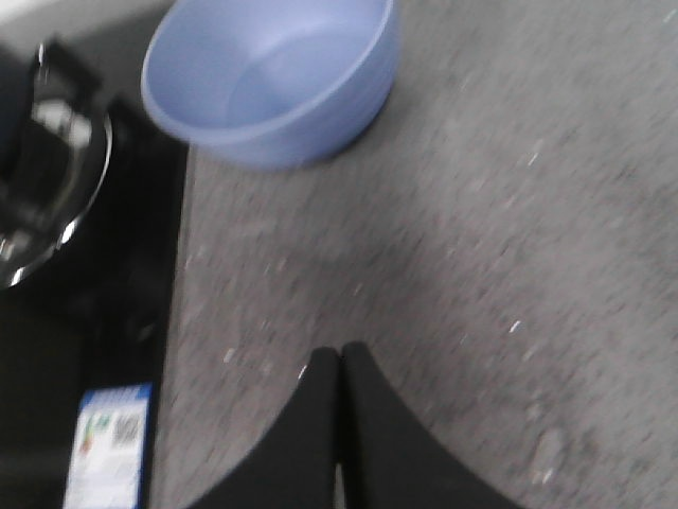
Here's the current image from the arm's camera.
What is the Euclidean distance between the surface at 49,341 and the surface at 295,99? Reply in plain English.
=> The surface at 49,341 and the surface at 295,99 sit about 0.214 m from each other.
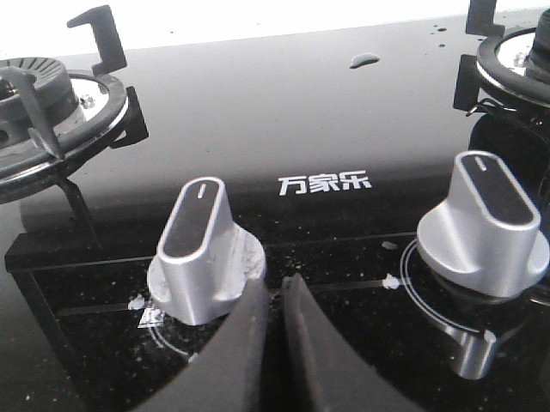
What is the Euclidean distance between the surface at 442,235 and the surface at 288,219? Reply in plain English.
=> The surface at 442,235 and the surface at 288,219 sit about 0.072 m from each other.
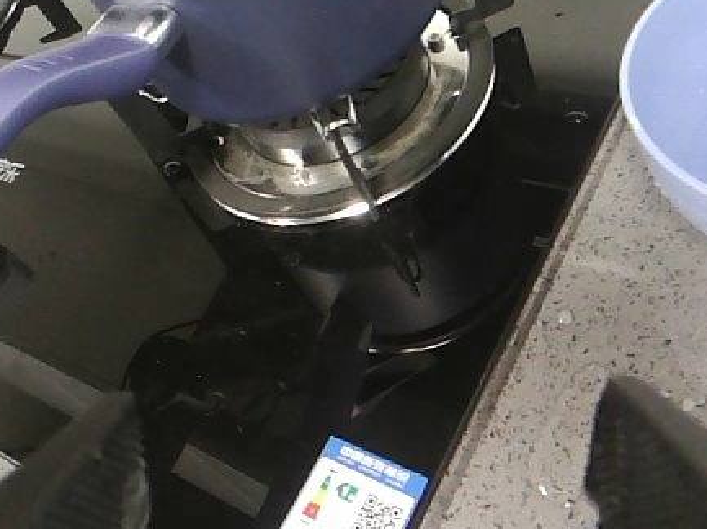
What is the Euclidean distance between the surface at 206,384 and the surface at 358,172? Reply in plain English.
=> The surface at 206,384 and the surface at 358,172 sit about 0.119 m from each other.
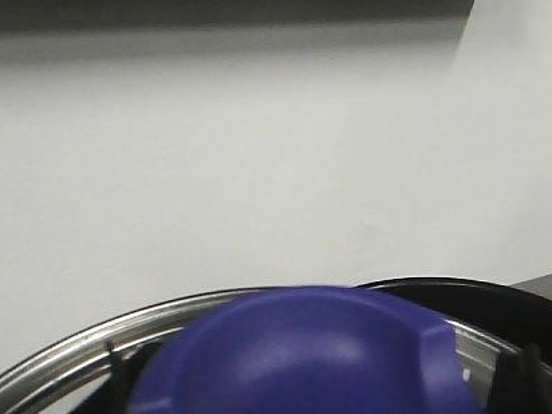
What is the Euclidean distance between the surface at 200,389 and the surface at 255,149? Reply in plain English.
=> The surface at 200,389 and the surface at 255,149 sit about 0.424 m from each other.
